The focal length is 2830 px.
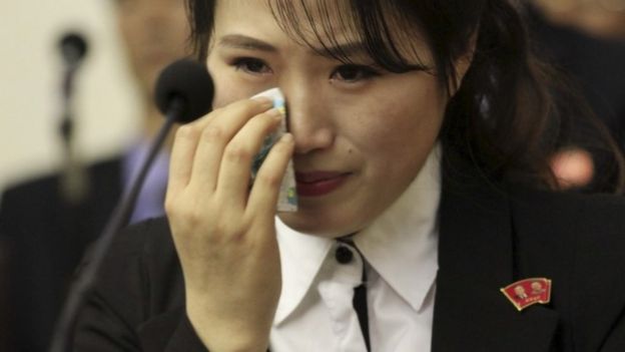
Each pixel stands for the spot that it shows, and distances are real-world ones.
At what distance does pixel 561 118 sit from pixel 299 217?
0.93 metres

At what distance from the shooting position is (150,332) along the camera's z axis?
13.2 feet

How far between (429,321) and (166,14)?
343 centimetres

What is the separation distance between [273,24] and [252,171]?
0.20 m

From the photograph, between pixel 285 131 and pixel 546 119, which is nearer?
pixel 285 131

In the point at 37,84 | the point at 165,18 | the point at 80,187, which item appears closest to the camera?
the point at 80,187

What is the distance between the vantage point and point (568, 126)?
4.69 m

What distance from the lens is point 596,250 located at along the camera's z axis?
3998 millimetres

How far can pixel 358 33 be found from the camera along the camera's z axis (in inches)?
144

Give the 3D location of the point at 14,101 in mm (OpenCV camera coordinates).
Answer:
(-1009, -251, 9594)

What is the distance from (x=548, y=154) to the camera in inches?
180

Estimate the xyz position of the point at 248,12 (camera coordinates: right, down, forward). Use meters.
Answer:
(-0.08, -0.22, 3.74)

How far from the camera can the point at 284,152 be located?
11.9 feet

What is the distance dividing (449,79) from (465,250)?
285 mm

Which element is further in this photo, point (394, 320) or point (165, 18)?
point (165, 18)

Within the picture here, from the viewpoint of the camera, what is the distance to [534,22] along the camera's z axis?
5379mm

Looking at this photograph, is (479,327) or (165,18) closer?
(479,327)

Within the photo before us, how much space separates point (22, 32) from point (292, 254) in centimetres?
549

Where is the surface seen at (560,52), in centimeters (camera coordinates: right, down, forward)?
(61, -30, 695)

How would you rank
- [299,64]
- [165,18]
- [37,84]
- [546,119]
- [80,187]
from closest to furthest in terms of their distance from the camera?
[299,64], [546,119], [80,187], [165,18], [37,84]

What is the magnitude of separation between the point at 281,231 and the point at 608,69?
9.98ft

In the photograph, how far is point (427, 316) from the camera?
402cm

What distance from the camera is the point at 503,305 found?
3967 millimetres
